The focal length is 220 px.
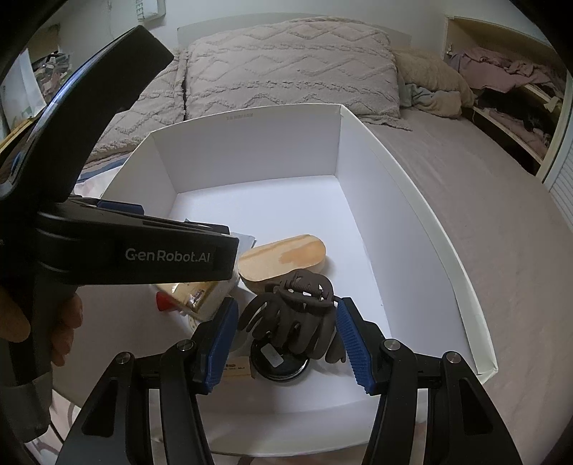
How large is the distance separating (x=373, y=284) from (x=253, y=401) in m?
0.159

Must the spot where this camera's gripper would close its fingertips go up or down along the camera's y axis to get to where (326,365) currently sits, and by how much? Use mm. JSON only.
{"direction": "down", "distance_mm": 64}

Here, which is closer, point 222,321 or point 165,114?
point 222,321

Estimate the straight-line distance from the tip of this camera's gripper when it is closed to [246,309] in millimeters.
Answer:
43

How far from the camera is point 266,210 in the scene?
280 mm

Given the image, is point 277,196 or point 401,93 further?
point 401,93

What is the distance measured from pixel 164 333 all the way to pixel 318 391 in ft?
0.506

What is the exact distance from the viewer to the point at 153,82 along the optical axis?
0.436 m

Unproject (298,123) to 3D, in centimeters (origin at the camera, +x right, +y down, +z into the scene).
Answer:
(1.2, -15.6, 25.0)

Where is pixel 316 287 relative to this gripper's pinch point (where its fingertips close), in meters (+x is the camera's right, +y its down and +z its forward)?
(0.020, -0.006, 0.031)

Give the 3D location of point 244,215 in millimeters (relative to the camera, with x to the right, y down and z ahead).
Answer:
(-56, -40, 275)

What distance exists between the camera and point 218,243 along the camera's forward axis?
0.333ft

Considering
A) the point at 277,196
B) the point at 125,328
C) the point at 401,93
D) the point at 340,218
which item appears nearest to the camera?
the point at 125,328

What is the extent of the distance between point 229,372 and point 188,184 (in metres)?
0.270

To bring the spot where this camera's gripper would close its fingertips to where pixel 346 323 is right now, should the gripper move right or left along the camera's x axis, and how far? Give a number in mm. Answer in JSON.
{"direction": "right", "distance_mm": 26}

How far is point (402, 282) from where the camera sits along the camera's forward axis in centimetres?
15.9

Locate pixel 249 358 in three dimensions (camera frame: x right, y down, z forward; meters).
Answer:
(-0.031, 0.087, 0.156)

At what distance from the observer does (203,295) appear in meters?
0.163

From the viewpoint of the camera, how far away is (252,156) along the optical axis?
28.2cm

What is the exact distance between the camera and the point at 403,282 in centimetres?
15.6

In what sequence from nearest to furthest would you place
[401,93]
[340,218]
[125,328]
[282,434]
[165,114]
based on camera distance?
[282,434] → [125,328] → [340,218] → [165,114] → [401,93]

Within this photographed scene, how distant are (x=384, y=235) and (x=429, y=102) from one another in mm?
848

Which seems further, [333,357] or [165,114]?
[165,114]

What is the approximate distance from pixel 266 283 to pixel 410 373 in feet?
0.498

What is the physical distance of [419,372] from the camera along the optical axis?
0.060 metres

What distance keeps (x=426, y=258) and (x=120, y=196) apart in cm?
27.1

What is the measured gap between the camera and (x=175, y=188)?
1.002 feet
